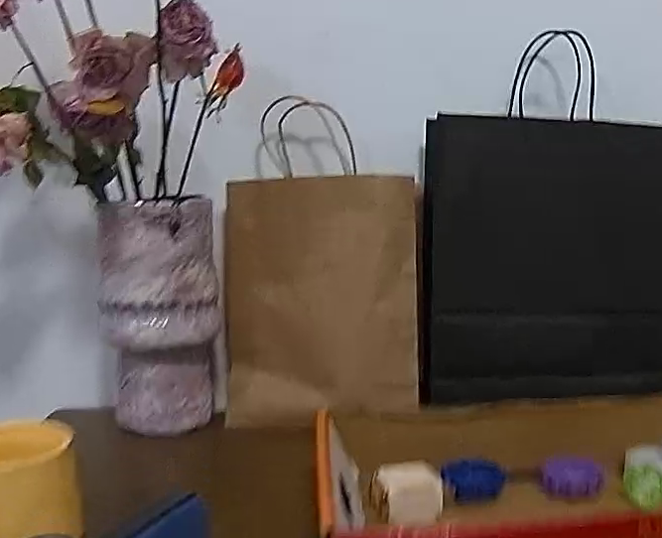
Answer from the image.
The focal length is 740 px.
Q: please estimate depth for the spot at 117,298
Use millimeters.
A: I'd estimate 726 millimeters.
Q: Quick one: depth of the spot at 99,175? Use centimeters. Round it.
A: I'd say 72 centimeters.
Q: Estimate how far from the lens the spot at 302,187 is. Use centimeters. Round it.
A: The spot at 302,187 sits about 78 centimeters away.
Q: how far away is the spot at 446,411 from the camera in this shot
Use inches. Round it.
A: About 24 inches.
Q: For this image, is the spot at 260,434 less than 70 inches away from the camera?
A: Yes.
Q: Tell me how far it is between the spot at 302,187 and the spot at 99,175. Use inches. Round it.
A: They're about 8 inches apart.
